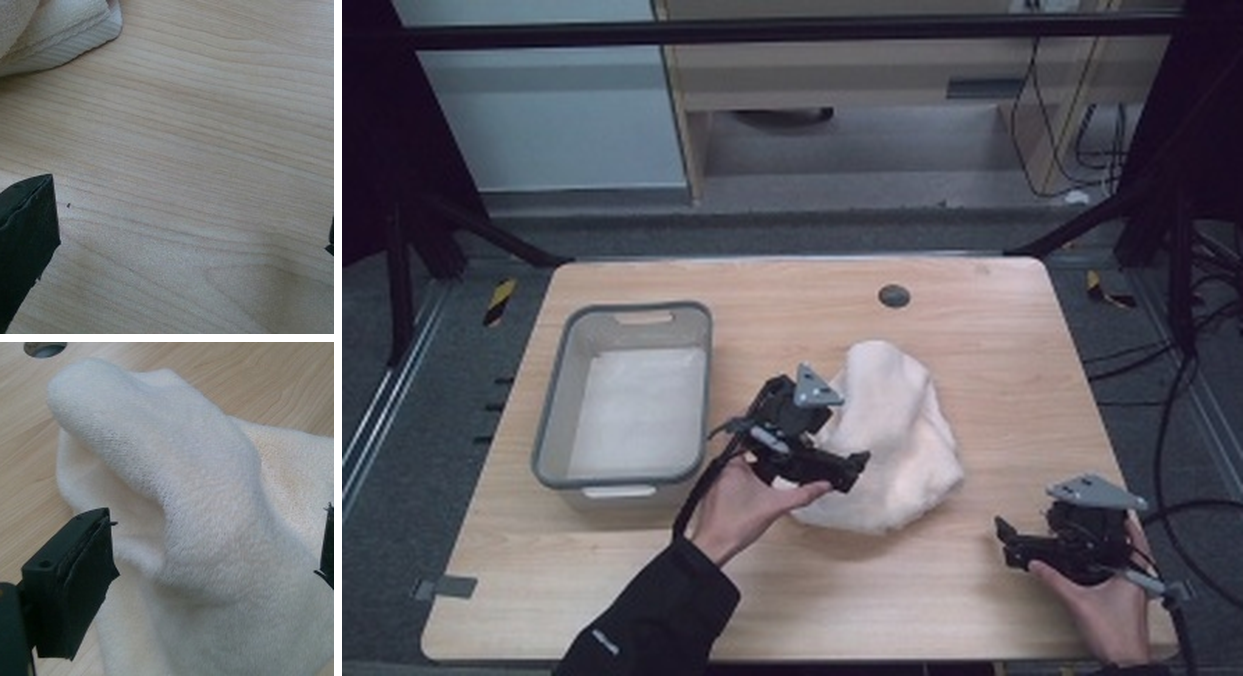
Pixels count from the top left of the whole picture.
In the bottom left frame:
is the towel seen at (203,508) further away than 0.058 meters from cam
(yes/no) Yes
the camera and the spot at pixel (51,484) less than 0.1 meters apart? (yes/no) No
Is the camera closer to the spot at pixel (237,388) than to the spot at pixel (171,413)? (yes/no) No
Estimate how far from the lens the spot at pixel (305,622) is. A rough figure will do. About 0.14 meters
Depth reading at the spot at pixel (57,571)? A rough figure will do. About 0.07 meters
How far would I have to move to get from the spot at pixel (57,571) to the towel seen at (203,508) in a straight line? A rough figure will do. About 0.08 meters
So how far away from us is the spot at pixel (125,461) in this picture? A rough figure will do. About 0.15 meters
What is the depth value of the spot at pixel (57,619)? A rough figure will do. About 0.07 meters
